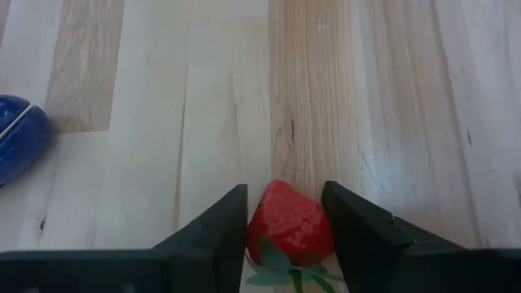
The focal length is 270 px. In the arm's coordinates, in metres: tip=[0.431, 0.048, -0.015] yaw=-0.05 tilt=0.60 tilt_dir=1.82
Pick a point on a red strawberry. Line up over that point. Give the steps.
Red strawberry: at (290, 220)
Spot straight below the gripper: (287, 192)
Gap right in the image ~ 0.002 m
Gap up in the image ~ -0.010 m
Image right, in the arm's axes = (cos(yaw), sin(yaw)) = (cos(-0.05), sin(-0.05)) = (0.999, -0.050)
Image up, in the arm's axes = (-sin(yaw), cos(yaw)) = (0.050, 0.999)
Move = gap right * image right + gap up * image up = 0.002 * (0.999, -0.050) + (-0.010) * (0.050, 0.999) = (0.001, -0.010) m
Goal = tip + move = (0.431, 0.048) + (0.001, -0.010) = (0.432, 0.038) m
Length of the move = sqrt(0.001**2 + (-0.010)**2) = 0.010 m
Already lined up (within 0.02 m)? 0.010 < 0.02, so yes
